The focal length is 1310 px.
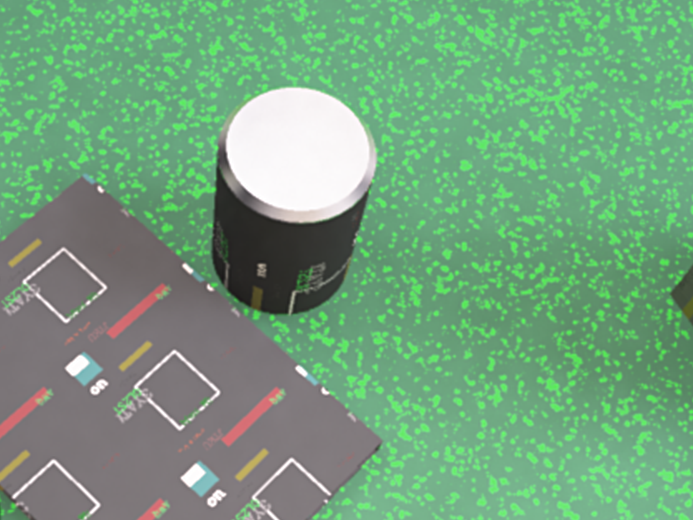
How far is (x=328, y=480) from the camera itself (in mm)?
637

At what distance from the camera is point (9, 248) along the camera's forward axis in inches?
26.49

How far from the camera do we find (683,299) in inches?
28.06

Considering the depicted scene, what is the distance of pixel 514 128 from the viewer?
761 millimetres

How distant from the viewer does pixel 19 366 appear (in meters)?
0.645

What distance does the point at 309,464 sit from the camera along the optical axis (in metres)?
0.640

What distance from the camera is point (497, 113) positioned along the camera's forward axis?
0.765 meters

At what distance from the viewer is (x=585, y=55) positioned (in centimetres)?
79.1

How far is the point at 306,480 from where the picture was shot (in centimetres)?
63.6
